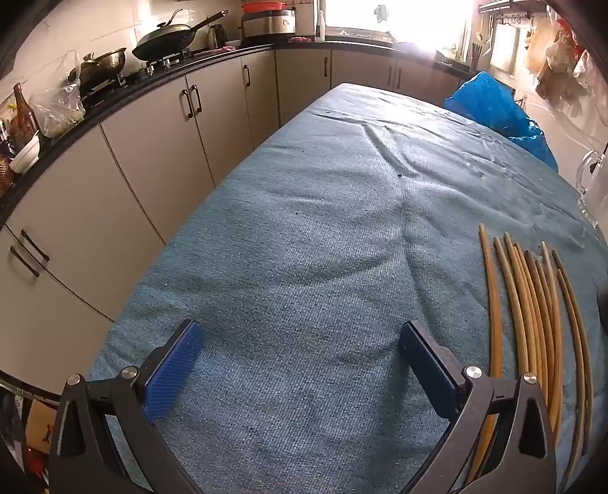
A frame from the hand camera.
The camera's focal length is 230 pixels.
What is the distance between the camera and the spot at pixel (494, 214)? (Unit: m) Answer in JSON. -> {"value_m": 0.166}
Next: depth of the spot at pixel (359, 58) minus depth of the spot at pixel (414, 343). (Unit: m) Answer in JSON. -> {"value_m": 0.830}
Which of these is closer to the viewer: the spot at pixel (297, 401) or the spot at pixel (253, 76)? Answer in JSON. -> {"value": "spot at pixel (297, 401)"}
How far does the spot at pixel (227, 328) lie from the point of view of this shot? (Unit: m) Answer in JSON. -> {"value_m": 0.110}
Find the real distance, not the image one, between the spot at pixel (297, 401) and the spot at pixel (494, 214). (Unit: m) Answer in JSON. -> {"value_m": 0.228}
